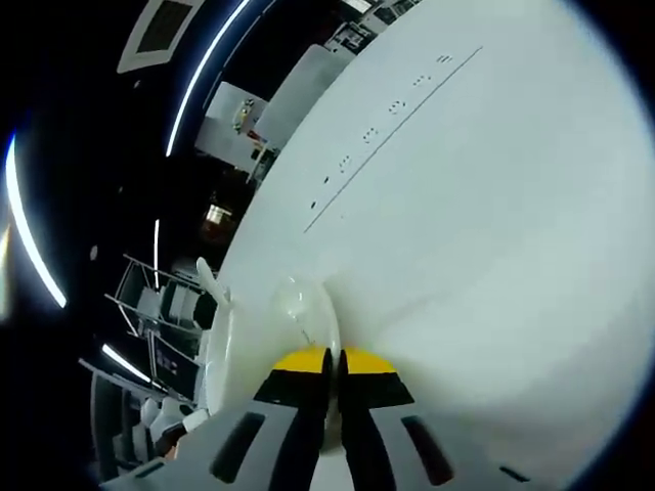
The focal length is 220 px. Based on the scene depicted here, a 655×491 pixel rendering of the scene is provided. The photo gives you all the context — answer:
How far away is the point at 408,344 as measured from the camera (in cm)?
9.7

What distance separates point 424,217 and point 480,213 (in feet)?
0.120

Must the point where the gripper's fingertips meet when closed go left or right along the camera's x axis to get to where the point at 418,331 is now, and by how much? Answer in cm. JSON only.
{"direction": "right", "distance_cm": 3.1}

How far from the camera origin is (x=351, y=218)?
18.5 cm

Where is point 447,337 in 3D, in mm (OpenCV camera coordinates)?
(52, 41, 82)

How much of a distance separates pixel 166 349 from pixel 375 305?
0.777m

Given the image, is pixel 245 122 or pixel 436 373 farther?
pixel 245 122

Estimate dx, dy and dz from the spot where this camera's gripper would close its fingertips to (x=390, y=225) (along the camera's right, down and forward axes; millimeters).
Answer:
(27, -70, 13)

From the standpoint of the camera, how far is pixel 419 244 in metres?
0.116

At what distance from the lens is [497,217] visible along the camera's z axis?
0.259 feet

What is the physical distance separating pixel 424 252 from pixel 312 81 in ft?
2.673

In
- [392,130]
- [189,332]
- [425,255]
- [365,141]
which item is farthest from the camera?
[189,332]

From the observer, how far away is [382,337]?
0.369 ft

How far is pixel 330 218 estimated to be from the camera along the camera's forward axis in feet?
0.709

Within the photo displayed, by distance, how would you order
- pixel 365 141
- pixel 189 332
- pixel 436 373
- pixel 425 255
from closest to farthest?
pixel 436 373, pixel 425 255, pixel 365 141, pixel 189 332

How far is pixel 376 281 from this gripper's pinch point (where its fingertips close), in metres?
0.037

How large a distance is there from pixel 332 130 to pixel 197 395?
39.21 inches

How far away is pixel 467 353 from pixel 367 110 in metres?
0.284

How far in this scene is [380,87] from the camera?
0.245 m

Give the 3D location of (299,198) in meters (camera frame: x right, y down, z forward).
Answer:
(-0.051, -0.074, 0.325)

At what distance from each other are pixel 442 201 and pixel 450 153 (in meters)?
0.036

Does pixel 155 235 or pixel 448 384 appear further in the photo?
pixel 155 235

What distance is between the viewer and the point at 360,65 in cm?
39.5

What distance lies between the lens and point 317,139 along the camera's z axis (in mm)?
383

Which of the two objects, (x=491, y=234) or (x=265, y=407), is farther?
(x=491, y=234)

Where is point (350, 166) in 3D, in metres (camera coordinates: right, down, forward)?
(0.019, -0.087, 0.223)

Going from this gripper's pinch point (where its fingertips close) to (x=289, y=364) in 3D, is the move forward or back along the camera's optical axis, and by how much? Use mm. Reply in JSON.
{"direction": "back", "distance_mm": 39}
